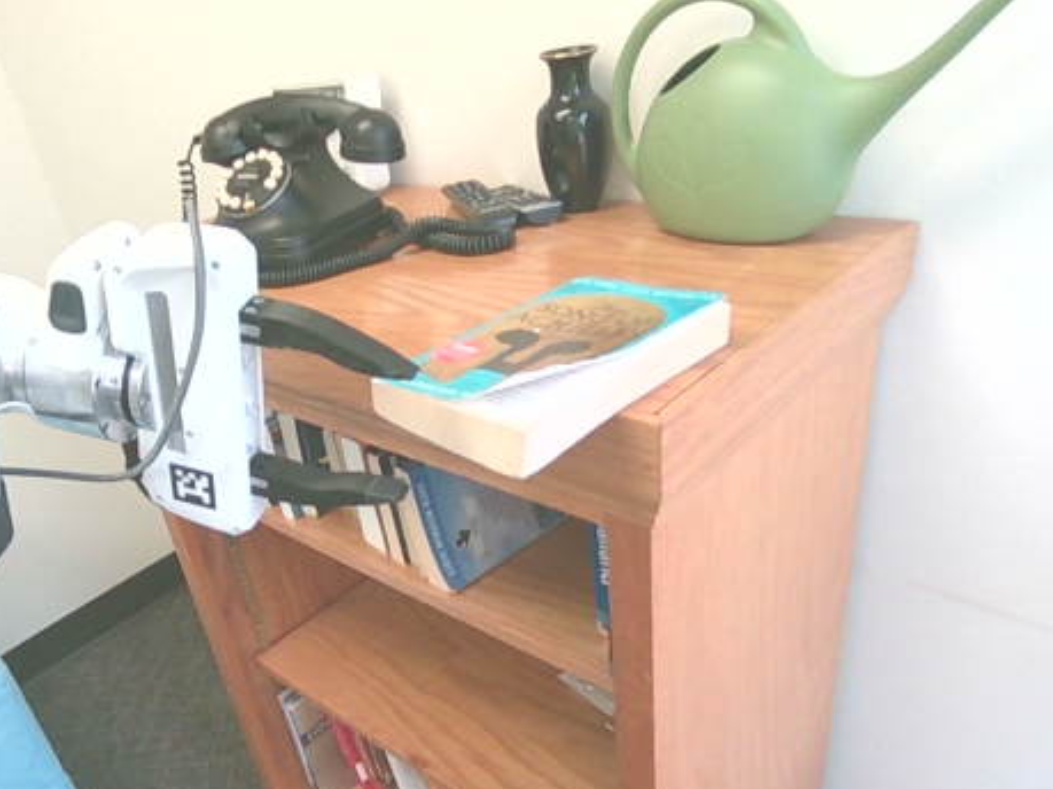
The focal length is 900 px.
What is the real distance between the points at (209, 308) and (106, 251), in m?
0.07
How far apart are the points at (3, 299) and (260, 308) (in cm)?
16.3
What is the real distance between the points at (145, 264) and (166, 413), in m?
0.10
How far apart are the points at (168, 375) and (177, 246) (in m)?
0.09
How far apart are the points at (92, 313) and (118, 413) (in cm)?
6.9
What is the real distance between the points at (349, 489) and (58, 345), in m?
0.18
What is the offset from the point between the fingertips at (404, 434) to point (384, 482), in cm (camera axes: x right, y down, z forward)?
-1.3, 2.7, 2.8
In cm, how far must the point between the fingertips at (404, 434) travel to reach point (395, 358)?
5.0
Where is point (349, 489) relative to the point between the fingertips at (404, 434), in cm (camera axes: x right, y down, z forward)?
-3.4, 3.2, 2.5
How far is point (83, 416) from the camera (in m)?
0.53
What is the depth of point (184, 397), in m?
0.53
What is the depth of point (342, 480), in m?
0.55
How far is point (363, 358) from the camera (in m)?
0.49
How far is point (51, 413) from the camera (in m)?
0.54
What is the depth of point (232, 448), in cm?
54.9
